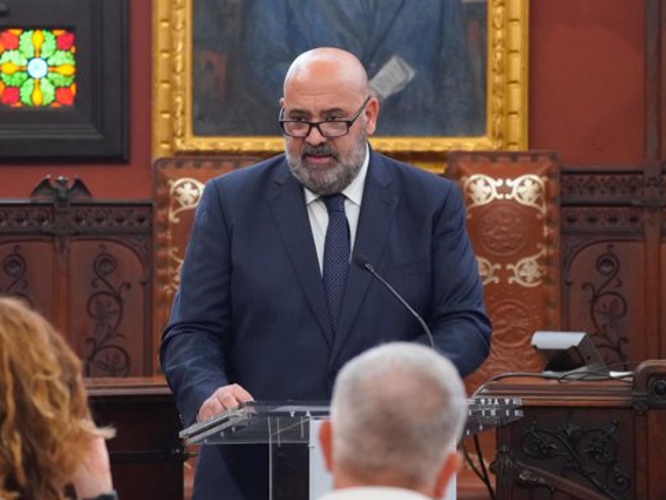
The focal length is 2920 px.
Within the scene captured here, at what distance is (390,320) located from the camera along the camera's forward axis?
255 inches

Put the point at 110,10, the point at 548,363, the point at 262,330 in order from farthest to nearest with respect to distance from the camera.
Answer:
1. the point at 110,10
2. the point at 548,363
3. the point at 262,330

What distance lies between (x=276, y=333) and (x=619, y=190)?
17.8 ft

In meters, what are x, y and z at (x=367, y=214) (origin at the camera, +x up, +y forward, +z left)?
(0.08, 6.62, -0.08)

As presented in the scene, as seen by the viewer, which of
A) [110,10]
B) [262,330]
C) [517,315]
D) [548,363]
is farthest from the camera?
[110,10]

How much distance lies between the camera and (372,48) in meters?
12.7

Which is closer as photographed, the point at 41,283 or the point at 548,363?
the point at 548,363

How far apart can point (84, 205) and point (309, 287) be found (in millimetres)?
5371

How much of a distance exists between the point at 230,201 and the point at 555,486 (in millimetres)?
1905

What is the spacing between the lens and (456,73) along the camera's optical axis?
12693mm

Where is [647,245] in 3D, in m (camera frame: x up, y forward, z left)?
(0.02, 11.67, -1.26)

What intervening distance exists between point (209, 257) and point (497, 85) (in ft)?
20.2

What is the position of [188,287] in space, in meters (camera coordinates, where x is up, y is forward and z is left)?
(-0.08, 6.57, 0.32)

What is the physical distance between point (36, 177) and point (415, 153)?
167 centimetres

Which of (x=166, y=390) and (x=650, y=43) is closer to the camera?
(x=166, y=390)

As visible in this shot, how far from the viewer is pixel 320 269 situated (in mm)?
6539

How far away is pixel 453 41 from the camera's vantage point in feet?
41.7

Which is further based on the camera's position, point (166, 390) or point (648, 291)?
point (648, 291)

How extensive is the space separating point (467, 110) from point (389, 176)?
591cm

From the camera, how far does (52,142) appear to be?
12766mm

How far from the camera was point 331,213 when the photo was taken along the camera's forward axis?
21.9 ft

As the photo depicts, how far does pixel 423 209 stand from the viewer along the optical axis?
22.1 feet

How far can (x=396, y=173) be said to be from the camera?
680 centimetres
